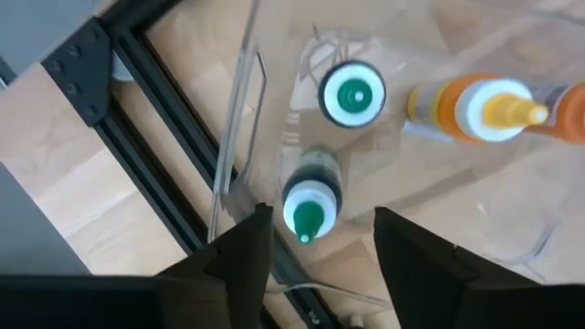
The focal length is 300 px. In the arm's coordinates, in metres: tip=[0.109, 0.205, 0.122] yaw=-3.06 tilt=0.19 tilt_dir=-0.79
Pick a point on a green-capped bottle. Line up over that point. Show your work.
Green-capped bottle: pixel (310, 203)
Spot straight below the gripper: (324, 196)
Gap right in the image ≈ -0.006 m
Gap up in the image ≈ -0.003 m
Image right, in the arm's axes = (cos(yaw), sin(yaw)) = (cos(-3.06), sin(-3.06)) = (-0.997, -0.082)
Image up, in the arm's axes = (-sin(yaw), cos(yaw)) = (0.082, -0.997)
Move = gap right · image right + gap up · image up = -0.006 · (-0.997, -0.082) + (-0.003) · (0.082, -0.997) = (0.006, 0.003) m
Target = tip + move = (0.109, 0.205) + (0.006, 0.003) = (0.115, 0.208) m
Distance to move = √(0.006² + 0.003²) = 0.007 m
Already lined up (within 0.02 m)? 0.007 < 0.02, so yes
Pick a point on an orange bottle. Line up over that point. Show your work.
Orange bottle: pixel (475, 110)
Spot straight below the gripper: (324, 196)
Gap right in the image ≈ 0.066 m
Gap up in the image ≈ 0.040 m
Image right, in the arm's axes = (cos(yaw), sin(yaw)) = (cos(-3.06), sin(-3.06)) = (-0.997, -0.082)
Image up, in the arm's axes = (-sin(yaw), cos(yaw)) = (0.082, -0.997)
Move = gap right · image right + gap up · image up = 0.066 · (-0.997, -0.082) + 0.040 · (0.082, -0.997) = (-0.063, -0.045) m
Target = tip + move = (0.109, 0.205) + (-0.063, -0.045) = (0.046, 0.160) m
Distance to move = √((-0.063)² + (-0.045)²) = 0.077 m
Already lined up (within 0.02 m)? 0.077 ≥ 0.02, so no
